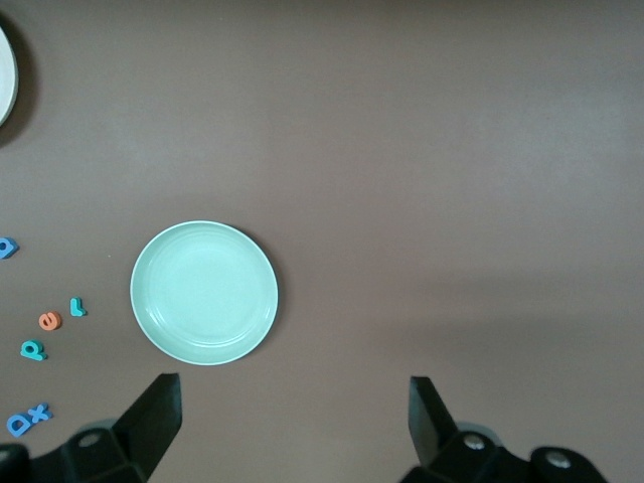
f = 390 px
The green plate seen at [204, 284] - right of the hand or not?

no

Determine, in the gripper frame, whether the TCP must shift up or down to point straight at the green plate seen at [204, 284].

down

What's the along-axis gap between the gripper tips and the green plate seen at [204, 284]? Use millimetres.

376 millimetres

